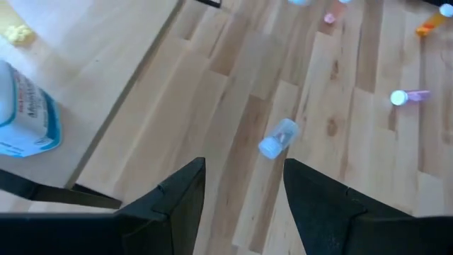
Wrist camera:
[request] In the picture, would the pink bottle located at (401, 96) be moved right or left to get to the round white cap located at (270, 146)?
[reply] Left
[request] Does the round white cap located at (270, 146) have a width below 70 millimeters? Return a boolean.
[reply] True
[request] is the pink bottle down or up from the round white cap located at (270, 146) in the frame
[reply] Up
